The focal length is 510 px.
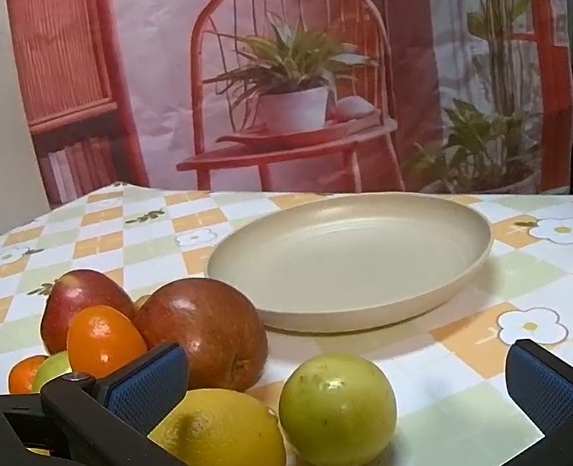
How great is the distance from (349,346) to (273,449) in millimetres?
119

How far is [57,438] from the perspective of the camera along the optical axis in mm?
83

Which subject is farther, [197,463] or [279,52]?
[279,52]

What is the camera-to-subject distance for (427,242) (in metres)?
0.370

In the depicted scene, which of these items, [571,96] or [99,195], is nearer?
[99,195]

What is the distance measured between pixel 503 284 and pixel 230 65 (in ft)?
2.562

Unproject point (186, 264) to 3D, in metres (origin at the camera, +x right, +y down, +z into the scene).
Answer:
(-0.085, 0.027, 0.430)

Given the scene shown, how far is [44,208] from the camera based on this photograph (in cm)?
123.3

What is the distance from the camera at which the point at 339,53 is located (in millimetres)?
992

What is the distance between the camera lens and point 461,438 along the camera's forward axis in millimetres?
194

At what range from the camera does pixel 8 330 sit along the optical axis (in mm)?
361

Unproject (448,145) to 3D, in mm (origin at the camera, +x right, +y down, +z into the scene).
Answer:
(365, -199, 1110)

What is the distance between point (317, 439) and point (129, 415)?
97 millimetres

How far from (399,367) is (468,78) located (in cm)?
98.3

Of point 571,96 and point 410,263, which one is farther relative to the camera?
point 571,96

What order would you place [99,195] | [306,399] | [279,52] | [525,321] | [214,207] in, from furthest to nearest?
[279,52], [99,195], [214,207], [525,321], [306,399]

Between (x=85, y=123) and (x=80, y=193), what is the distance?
0.450ft

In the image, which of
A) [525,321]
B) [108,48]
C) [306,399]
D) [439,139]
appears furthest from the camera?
[439,139]

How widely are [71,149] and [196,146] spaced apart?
250 millimetres

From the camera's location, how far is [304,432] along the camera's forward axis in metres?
0.183

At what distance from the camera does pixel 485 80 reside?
3.542 ft

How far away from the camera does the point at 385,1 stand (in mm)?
976

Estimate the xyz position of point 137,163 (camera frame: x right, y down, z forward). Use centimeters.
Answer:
(-29.2, -13.4, 96.8)
